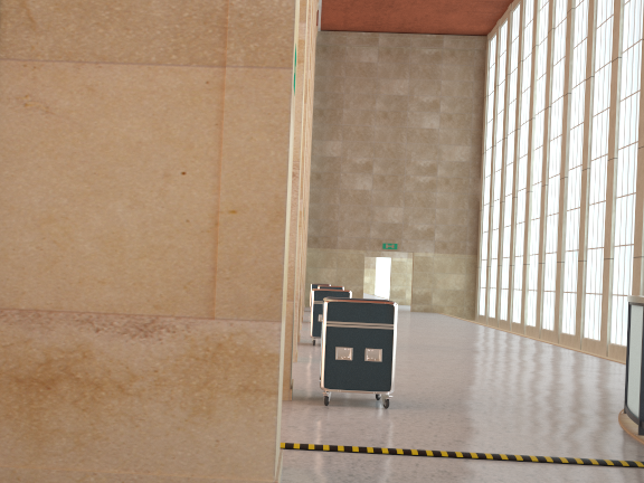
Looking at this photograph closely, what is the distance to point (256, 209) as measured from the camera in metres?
8.06

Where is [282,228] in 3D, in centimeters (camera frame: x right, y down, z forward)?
(-33, -10, 805)

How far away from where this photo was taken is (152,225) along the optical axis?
807 cm

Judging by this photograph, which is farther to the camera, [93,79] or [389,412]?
[389,412]

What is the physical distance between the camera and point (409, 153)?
62.3 meters

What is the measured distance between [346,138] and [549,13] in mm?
19014

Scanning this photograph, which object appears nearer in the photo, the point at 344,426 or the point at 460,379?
the point at 344,426

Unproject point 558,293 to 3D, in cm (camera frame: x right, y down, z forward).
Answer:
(979, 217, 4175)

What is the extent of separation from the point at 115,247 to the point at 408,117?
182 feet

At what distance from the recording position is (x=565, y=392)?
17.6m

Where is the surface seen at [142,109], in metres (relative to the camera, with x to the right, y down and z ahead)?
(-1.48, -1.09, 8.11)

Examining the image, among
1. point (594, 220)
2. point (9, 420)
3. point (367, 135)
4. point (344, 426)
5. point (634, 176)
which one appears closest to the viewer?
point (9, 420)

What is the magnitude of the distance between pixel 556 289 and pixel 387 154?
22221 millimetres

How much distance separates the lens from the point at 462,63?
62.6 meters

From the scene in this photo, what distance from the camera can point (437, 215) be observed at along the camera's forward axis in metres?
62.2

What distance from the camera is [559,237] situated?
4204cm

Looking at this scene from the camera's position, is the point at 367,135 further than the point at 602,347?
Yes

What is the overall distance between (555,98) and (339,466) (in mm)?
37452

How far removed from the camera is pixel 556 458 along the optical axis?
10.5 metres

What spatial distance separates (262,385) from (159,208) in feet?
5.49

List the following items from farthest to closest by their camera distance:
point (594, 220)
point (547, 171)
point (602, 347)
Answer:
point (547, 171), point (594, 220), point (602, 347)

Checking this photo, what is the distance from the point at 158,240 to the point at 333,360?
6500 millimetres

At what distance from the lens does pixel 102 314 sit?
8.04 metres
